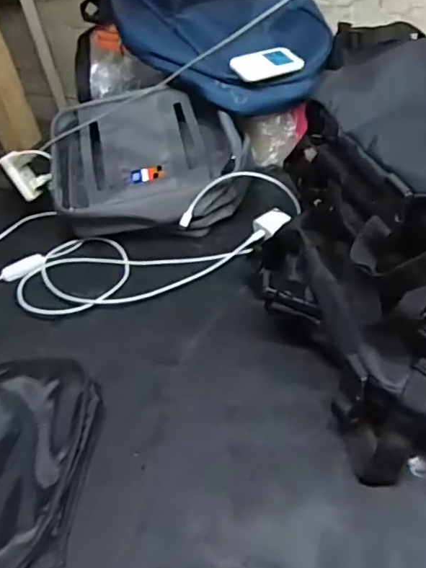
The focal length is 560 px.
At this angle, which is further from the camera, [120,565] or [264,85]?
[264,85]

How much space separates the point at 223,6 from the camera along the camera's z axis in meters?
0.876

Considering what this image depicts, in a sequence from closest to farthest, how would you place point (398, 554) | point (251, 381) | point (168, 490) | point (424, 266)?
point (424, 266) → point (398, 554) → point (168, 490) → point (251, 381)

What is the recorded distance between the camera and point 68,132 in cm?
88.8

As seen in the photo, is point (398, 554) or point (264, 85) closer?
point (398, 554)

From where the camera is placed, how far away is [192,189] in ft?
2.646

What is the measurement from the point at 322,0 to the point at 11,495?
110.8 cm

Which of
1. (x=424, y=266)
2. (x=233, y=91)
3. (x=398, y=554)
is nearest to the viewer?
(x=424, y=266)

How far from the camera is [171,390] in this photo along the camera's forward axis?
68.0 cm

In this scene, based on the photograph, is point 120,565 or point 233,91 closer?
point 120,565

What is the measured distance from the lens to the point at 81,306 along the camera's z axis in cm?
78.1

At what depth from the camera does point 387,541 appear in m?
0.520

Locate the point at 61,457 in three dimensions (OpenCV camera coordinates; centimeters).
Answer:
(-14.7, 16.6, 60.2)

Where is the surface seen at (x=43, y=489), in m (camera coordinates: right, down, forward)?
(-0.158, 0.190, 0.586)

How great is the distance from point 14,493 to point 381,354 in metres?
0.376

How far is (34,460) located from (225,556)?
0.212m

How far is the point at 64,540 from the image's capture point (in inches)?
22.28

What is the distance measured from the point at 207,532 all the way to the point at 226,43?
2.152ft

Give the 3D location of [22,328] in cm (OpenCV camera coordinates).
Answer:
(-24.7, 5.1, 77.7)

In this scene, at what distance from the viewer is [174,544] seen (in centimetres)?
55.5

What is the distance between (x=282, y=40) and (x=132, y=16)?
0.247 metres

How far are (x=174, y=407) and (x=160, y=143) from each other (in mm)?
435

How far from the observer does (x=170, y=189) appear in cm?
81.7
